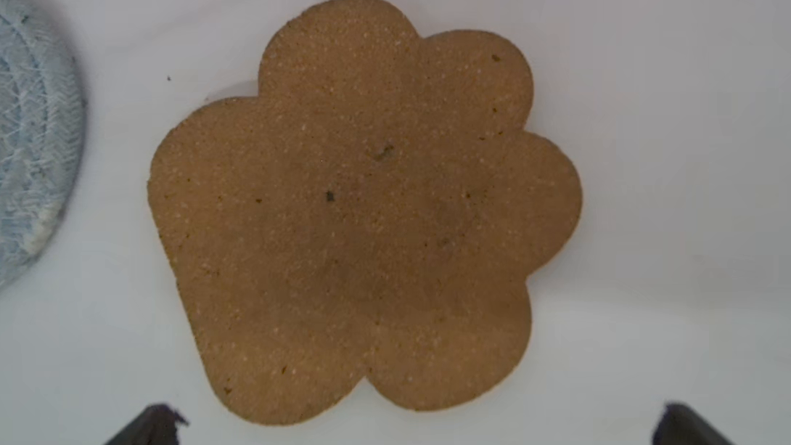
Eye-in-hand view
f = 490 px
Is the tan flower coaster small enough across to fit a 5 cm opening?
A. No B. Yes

A

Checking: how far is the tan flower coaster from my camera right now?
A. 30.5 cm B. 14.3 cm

B

